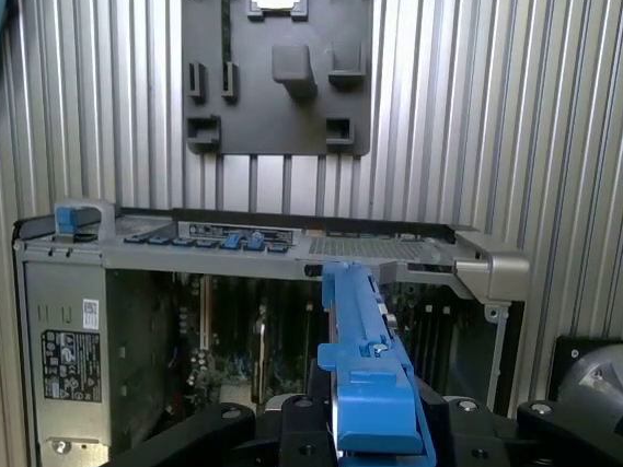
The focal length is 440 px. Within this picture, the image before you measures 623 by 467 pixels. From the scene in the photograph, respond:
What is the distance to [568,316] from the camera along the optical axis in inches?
20.30

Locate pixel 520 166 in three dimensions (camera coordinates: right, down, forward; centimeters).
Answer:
(23.9, -7.7, 48.8)

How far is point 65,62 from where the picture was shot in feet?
1.614

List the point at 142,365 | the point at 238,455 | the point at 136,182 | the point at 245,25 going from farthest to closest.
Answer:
the point at 136,182 → the point at 245,25 → the point at 142,365 → the point at 238,455

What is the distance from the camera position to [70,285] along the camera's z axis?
0.357 meters

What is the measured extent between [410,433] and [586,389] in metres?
0.510

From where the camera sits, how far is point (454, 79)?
47.9 centimetres

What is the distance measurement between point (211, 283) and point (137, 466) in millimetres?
423

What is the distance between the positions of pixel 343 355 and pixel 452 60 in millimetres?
435

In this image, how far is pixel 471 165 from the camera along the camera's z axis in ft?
1.606

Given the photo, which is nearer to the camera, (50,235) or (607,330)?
(50,235)

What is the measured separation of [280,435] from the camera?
10.0 cm

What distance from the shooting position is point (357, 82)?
473 millimetres

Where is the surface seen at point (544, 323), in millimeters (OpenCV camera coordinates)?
(286, 110, 518)

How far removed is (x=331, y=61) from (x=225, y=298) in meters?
0.289

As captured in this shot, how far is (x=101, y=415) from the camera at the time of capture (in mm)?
377

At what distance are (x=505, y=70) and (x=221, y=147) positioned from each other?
328 mm

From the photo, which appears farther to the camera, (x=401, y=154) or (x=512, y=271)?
(x=401, y=154)

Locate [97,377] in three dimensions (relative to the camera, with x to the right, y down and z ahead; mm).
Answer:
(-182, 124, 371)

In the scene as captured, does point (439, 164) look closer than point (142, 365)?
No

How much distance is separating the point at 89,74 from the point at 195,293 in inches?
10.72

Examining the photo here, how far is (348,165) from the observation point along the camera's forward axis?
1.622 feet

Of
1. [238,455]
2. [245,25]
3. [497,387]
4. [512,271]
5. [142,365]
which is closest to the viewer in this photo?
[238,455]
